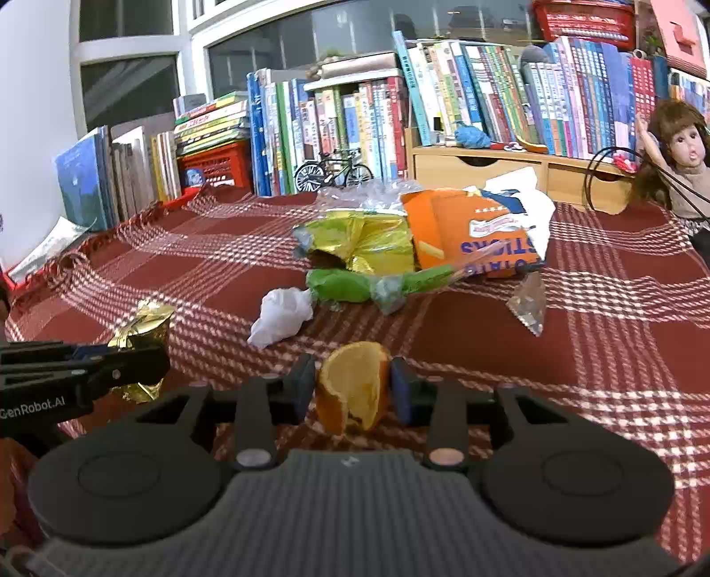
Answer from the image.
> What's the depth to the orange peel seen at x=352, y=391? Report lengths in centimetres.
12.3 cm
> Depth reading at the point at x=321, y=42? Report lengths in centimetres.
77.7 cm
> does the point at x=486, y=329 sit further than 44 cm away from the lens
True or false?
False
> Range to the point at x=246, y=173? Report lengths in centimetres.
71.2 cm
